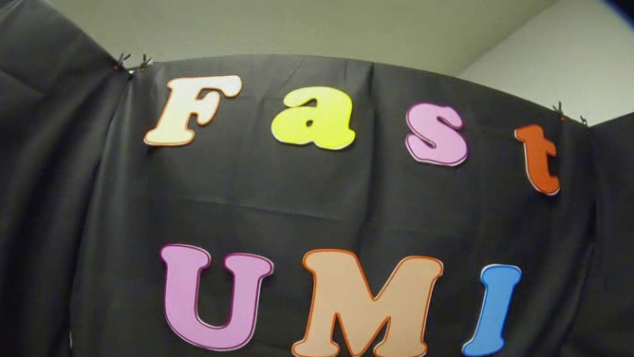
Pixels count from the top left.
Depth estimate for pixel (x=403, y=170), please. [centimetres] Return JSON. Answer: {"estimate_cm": 77}
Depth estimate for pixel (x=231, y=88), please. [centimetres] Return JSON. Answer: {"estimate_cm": 90}
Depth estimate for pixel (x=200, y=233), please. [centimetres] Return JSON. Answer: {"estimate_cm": 70}
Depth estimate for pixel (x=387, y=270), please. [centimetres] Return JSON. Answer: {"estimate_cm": 67}
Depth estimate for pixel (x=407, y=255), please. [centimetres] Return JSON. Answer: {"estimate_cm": 68}
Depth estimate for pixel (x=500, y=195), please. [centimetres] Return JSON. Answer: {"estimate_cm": 75}
